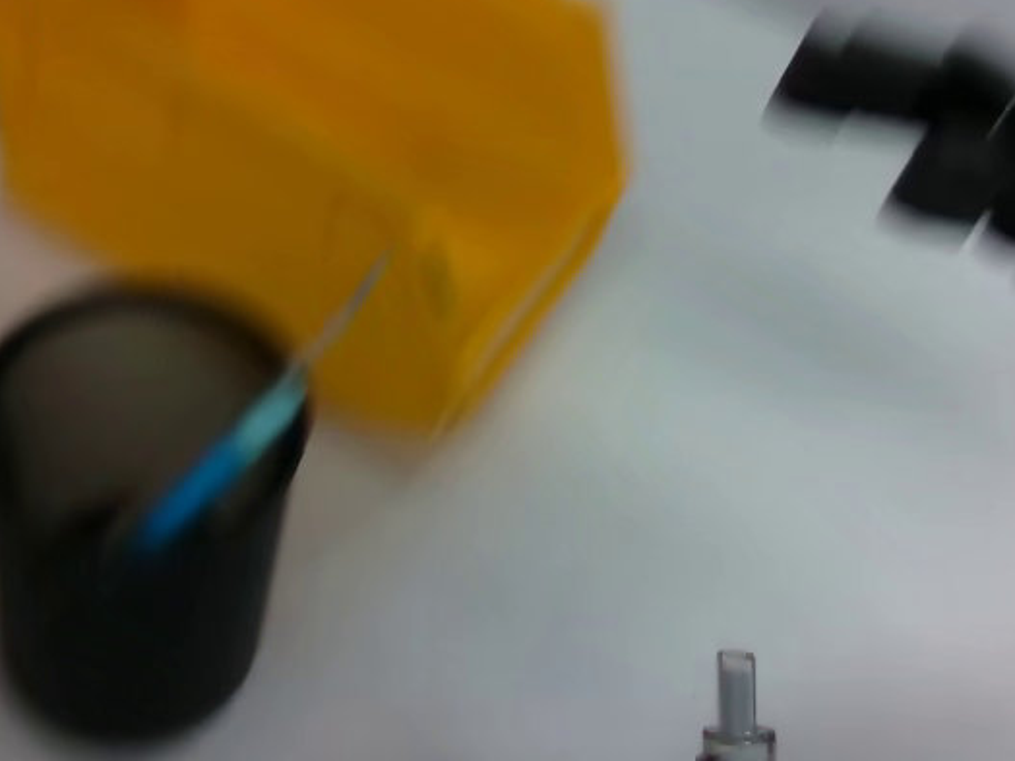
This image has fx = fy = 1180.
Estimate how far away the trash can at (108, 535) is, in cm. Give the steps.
True size ≈ 12.8 cm
Edges: (63, 726), (168, 290)
Size in pixels = √((168 - 63)² + (726 - 290)²) = 448 px
Depth = focal length × true size / size in pixels = 1180 × 12.8 / 448 = 33.7 cm
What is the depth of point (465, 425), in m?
0.47
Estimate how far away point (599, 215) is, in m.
0.48
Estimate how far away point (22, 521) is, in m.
0.29
